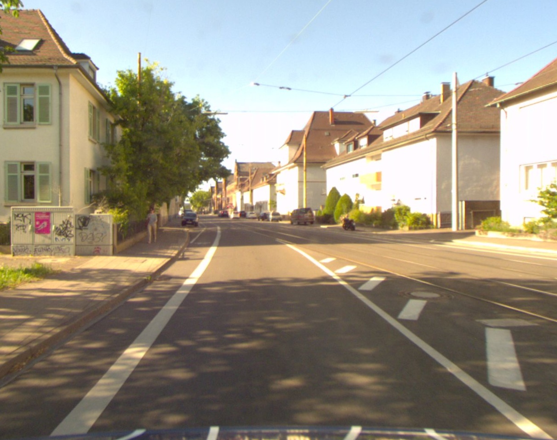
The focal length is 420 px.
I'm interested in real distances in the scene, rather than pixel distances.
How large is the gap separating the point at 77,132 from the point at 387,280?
590 inches

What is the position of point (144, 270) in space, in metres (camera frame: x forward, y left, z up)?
(11.15, 3.76, -1.40)

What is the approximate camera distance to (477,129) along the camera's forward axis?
32476 mm

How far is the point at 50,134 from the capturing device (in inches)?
650

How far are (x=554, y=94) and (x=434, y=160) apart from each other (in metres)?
10.2

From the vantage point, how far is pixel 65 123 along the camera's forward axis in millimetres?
16604

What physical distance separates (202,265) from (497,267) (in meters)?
7.98

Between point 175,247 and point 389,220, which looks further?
point 389,220

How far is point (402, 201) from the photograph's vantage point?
37257mm

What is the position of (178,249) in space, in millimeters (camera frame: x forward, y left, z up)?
(17138, 4309, -1246)

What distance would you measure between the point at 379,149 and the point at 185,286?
116ft

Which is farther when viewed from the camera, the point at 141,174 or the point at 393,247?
the point at 141,174

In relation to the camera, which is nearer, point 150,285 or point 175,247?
point 150,285

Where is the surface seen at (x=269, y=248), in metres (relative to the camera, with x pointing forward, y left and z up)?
(16.66, 0.52, -1.10)

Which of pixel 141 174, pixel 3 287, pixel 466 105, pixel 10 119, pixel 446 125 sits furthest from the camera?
pixel 466 105

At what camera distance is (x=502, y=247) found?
61.3 ft

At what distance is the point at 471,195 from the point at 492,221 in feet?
30.2

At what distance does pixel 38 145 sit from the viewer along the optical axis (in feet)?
53.9

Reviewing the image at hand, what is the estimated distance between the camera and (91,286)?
858 cm

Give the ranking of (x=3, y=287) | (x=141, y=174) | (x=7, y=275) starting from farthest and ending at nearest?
(x=141, y=174)
(x=7, y=275)
(x=3, y=287)

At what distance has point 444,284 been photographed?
900cm

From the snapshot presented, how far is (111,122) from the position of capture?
23974 mm

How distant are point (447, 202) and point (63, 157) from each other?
87.0ft
